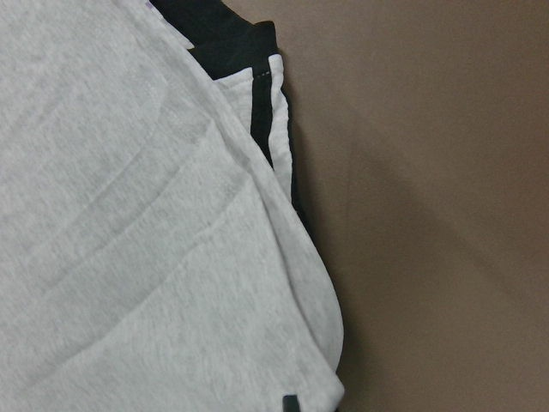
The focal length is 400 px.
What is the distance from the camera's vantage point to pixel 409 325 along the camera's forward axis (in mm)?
206

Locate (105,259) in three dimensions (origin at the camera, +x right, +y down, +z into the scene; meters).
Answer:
(-0.102, 0.033, 0.239)

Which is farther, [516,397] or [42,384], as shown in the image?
[42,384]

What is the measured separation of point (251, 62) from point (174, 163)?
2.86 inches

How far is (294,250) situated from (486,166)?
10.7cm

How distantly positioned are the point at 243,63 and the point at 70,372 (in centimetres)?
21.0

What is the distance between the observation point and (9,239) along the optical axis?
0.825 feet

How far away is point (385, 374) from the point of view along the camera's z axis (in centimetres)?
20.8

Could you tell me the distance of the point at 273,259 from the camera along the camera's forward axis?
0.215 m

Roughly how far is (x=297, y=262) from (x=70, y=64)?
18.7 cm

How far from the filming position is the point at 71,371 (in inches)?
9.37

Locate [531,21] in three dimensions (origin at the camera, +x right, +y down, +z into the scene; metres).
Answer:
(0.129, -0.093, 0.199)

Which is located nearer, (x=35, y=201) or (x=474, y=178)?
(x=474, y=178)

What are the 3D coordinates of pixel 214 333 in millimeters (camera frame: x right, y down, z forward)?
(-34, 72, 220)

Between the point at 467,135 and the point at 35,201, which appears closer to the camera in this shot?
the point at 467,135

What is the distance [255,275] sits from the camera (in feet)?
0.710

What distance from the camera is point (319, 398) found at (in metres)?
0.195

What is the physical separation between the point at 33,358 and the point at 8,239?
0.248 ft

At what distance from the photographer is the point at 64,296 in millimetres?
244

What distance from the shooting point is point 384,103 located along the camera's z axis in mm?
213

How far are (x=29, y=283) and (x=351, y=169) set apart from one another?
209 mm
